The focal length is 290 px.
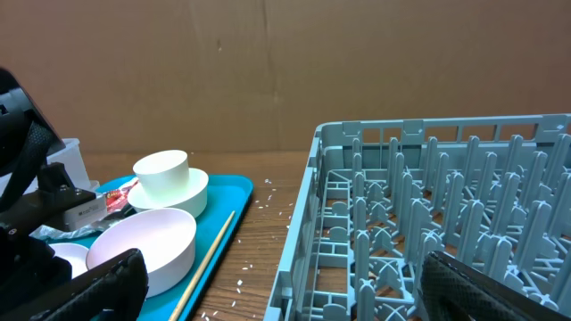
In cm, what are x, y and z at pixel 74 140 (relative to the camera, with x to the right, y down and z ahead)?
(-37.9, -3.4, 52.1)

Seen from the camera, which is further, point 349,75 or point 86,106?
point 86,106

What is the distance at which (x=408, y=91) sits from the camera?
547 millimetres

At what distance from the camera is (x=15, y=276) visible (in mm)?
207

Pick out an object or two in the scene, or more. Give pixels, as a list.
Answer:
- rack (428,205)

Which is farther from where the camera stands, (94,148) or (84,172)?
(94,148)

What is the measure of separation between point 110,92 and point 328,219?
1.931 feet

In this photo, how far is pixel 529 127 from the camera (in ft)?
1.66

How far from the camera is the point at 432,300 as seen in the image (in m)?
0.09

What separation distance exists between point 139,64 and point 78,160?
0.24m

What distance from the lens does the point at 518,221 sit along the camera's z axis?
0.34 metres

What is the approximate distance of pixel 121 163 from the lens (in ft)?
2.20

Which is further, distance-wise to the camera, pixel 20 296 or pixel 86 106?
pixel 86 106

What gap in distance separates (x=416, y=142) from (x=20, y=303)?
0.49 metres

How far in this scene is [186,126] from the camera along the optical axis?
66.4cm

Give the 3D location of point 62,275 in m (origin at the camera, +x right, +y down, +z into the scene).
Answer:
(-0.182, 0.097, 0.237)

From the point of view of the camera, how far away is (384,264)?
0.29m

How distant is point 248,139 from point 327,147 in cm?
22.8
